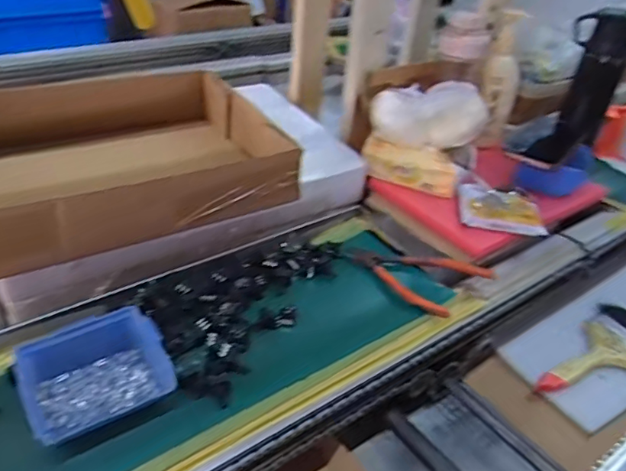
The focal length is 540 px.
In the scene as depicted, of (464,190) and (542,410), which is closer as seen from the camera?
(542,410)

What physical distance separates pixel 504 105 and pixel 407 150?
0.25m

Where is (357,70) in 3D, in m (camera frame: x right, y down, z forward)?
(0.061, -0.224, 0.736)

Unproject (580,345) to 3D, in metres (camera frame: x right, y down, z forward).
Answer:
(0.361, 0.148, 0.728)

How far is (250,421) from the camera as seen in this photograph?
0.44 metres

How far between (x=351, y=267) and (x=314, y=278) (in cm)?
4.6

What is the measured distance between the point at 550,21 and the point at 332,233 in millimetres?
653

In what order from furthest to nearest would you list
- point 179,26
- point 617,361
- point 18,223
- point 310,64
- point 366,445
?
point 179,26 → point 310,64 → point 617,361 → point 366,445 → point 18,223

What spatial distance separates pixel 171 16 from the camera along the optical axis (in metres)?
1.99

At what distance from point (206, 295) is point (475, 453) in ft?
1.08

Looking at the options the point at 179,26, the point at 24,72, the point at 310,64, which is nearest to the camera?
the point at 310,64

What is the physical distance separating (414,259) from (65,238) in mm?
374

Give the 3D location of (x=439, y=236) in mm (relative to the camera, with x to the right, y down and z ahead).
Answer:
(156, 1, 669)

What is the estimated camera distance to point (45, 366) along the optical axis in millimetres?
453

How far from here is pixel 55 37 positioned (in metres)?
1.80

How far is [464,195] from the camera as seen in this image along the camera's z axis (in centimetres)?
70.6

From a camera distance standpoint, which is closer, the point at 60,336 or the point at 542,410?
the point at 60,336

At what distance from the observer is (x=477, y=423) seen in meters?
0.57

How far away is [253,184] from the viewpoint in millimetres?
577

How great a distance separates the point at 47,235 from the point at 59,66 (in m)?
0.96

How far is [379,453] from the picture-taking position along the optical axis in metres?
0.56

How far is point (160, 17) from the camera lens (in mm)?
1999
